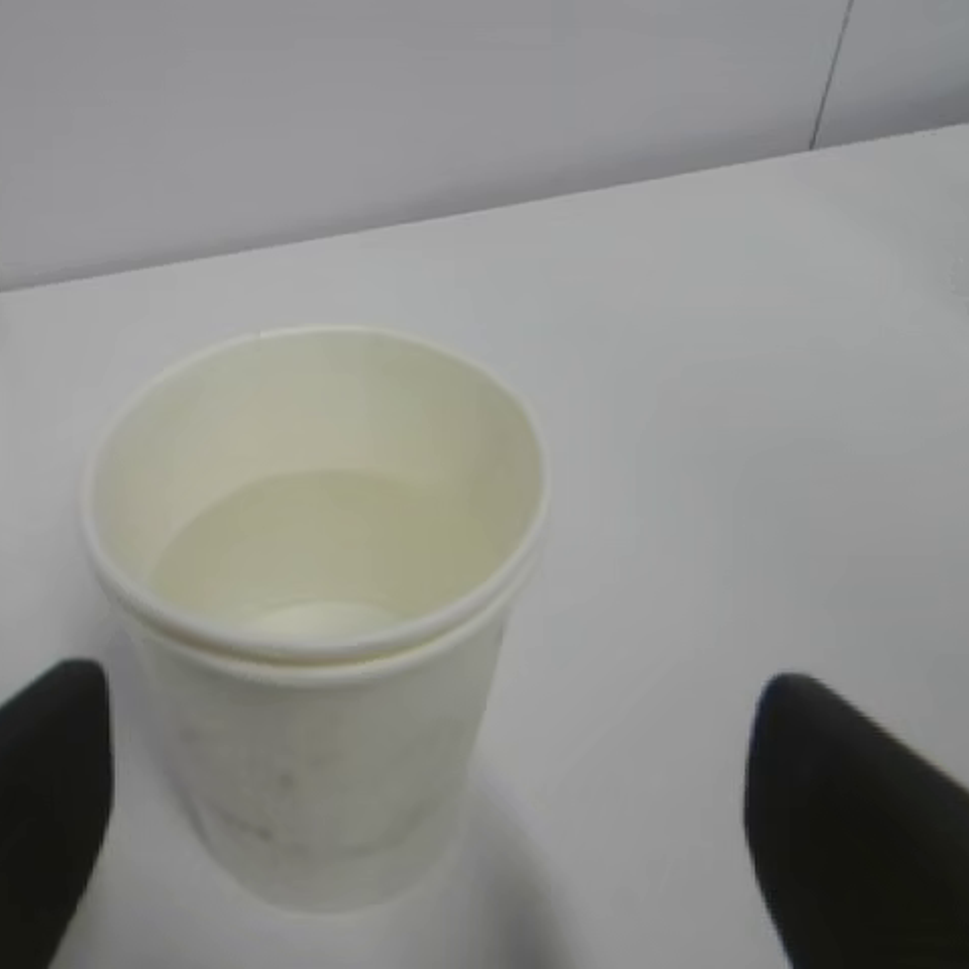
- the cup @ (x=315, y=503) lateral side vs the fingertips: Left.
- remaining fingertip advance to the cup: 8 centimeters.
